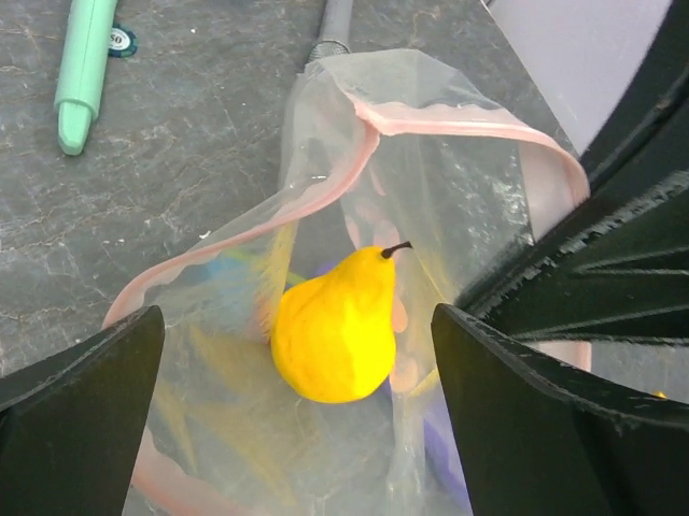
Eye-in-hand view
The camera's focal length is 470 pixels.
(1) Quick check: fingertips to the yellow food @ [333, 338], along the approach axis, how far? Tell me briefly.
Solution: 0.043 metres along the approach axis.
(2) If you want to line up with the yellow food @ [333, 338], is it a left or a right move? Tell me briefly.
Solution: From what I can see, right.
